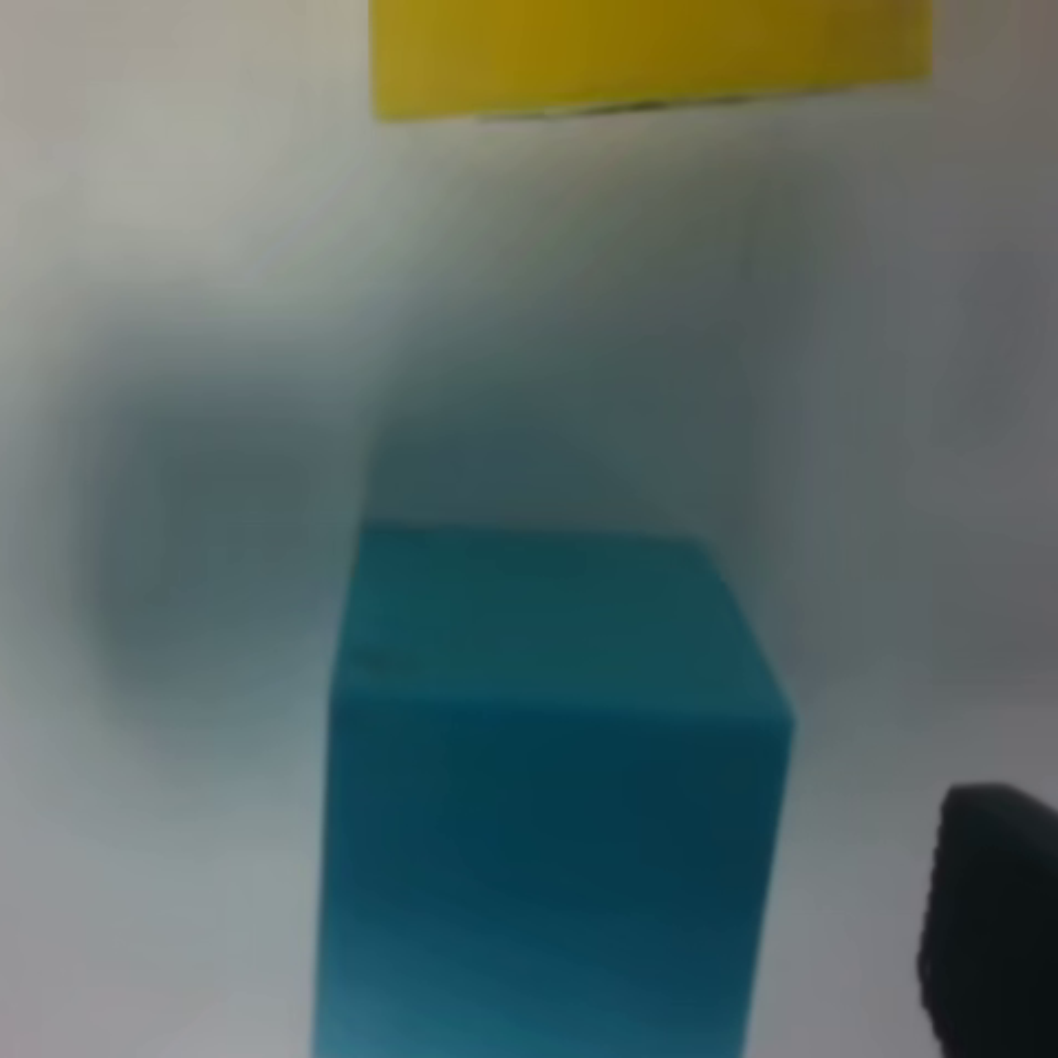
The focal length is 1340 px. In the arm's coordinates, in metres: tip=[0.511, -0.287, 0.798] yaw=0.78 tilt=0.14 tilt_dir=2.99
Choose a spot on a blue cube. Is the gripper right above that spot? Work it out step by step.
Blue cube: pixel (545, 772)
Going straight down, the gripper lands at: (400, 864)
Offset right in the image ≈ 0.013 m
Offset up in the image ≈ 0.010 m
Image right, in the arm's axes = (cos(yaw), sin(yaw)) = (cos(0.78), sin(0.78)) = (0.711, 0.703)
Image up, in the arm's axes = (-sin(yaw), cos(yaw)) = (-0.703, 0.711)
Move = offset right × image right + offset up × image up = 0.013 × (0.711, 0.703) + 0.010 × (-0.703, 0.711) = (0.002, 0.016) m
Goal = tip + move = (0.511, -0.287) + (0.002, 0.016) = (0.513, -0.271) m
Length of the move = √(0.002² + 0.016²) = 0.016 m
Lined up (within 0.02 m)? 0.016 < 0.02, so yes
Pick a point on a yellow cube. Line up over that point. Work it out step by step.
Yellow cube: pixel (651, 47)
Going straight down, the gripper lands at: (400, 864)
Offset right in the image ≈ 0.018 m
Offset up in the image ≈ 0.068 m
Image right, in the arm's axes = (cos(yaw), sin(yaw)) = (cos(0.78), sin(0.78)) = (0.711, 0.703)
Image up, in the arm's axes = (-sin(yaw), cos(yaw)) = (-0.703, 0.711)
Move = offset right × image right + offset up × image up = 0.018 × (0.711, 0.703) + 0.068 × (-0.703, 0.711) = (-0.035, 0.061) m
Goal = tip + move = (0.511, -0.287) + (-0.035, 0.061) = (0.476, -0.226) m
Length of the move = √((-0.035)² + 0.061²) = 0.070 m
Lined up already (within 0.02 m)? 0.070 ≥ 0.02, so no
